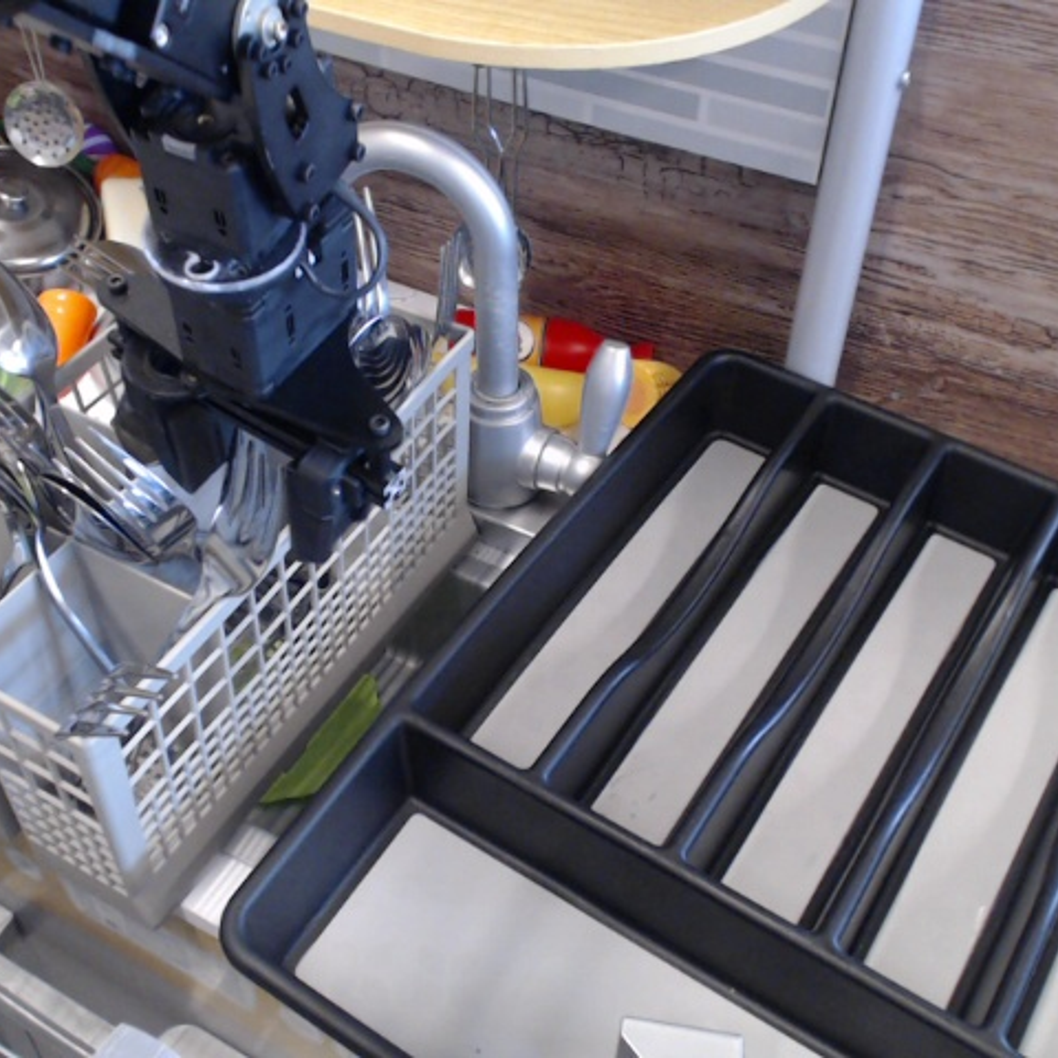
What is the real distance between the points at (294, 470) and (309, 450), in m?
0.007
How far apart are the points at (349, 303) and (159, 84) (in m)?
0.082
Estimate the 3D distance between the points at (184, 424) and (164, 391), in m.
0.019
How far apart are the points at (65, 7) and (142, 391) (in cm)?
16.3
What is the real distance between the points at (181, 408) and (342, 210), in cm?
8.7
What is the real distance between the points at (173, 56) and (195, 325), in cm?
10.2
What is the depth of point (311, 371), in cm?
36.6
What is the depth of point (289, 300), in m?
0.347
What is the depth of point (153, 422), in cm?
39.6
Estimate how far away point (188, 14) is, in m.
0.254
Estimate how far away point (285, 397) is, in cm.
36.0
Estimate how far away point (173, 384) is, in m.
0.388
